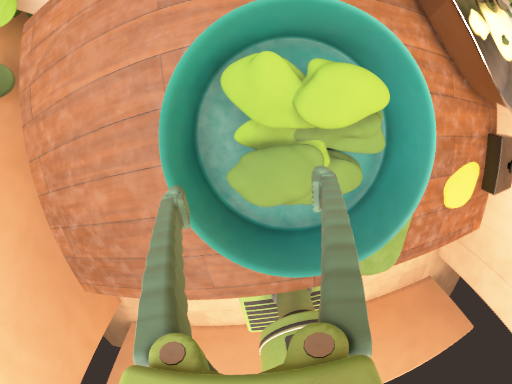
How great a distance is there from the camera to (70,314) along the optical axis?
0.947m

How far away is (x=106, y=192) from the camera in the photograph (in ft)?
1.656

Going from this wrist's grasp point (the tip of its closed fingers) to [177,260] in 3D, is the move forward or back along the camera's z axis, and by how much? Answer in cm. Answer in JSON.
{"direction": "back", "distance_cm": 11.7}

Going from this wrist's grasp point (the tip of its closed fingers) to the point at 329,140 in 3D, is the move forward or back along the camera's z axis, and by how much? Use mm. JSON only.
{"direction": "forward", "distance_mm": 127}

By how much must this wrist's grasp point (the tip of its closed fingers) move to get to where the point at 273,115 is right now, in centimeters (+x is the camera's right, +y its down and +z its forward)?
(3.7, -12.6, 9.3)

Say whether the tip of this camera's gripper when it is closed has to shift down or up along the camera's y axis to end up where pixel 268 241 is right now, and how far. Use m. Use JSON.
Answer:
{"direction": "down", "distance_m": 0.117}

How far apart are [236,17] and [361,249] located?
50.1 centimetres

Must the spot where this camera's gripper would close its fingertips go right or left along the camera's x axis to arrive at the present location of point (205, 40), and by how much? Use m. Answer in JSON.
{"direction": "left", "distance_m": 0.069}

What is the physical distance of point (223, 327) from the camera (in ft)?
5.669

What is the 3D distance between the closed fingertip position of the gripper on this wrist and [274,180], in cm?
12.6

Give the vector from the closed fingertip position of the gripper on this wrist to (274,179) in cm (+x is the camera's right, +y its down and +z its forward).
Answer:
(3.9, -2.1, 11.8)

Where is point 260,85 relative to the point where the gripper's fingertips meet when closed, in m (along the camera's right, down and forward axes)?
(0.015, -0.169, 0.068)

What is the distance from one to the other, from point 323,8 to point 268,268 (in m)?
0.497

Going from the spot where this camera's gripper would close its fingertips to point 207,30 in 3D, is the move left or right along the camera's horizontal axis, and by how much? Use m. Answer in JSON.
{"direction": "left", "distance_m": 0.064}

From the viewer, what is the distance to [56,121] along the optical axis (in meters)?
0.416

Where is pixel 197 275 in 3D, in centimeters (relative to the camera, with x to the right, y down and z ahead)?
(-18.6, 26.6, 61.0)

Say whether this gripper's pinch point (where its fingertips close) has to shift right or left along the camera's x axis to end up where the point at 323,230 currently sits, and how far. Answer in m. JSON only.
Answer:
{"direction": "right", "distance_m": 0.050}

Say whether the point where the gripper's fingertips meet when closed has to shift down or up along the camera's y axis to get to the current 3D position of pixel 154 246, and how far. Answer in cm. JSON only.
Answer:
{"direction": "down", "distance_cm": 3.5}

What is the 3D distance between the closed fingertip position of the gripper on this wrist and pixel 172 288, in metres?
0.157

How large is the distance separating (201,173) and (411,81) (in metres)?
0.508
